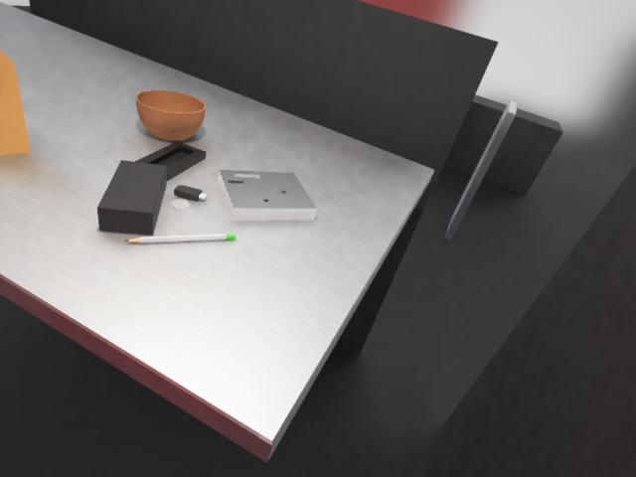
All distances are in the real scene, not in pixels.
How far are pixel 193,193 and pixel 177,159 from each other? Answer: 115 mm.
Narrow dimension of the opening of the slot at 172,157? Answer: 26 mm.
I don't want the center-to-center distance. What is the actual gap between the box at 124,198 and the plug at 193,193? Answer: 12 mm.
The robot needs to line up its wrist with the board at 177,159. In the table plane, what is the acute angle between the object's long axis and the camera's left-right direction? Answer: 72 deg.
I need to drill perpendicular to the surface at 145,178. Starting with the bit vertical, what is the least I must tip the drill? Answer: 0 deg.
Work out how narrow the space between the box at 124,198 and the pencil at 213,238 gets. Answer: 9 mm.
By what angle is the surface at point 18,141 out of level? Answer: 90 deg.
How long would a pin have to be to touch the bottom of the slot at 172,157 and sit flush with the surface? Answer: 9 mm.
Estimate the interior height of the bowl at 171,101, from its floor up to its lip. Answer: 54 mm.
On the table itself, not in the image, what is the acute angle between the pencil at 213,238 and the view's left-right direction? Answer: 22 deg.
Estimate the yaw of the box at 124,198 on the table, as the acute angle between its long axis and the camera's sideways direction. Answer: 80 deg.
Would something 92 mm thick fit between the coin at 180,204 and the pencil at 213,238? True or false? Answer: False.
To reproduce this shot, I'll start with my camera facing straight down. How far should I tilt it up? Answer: 57 deg.
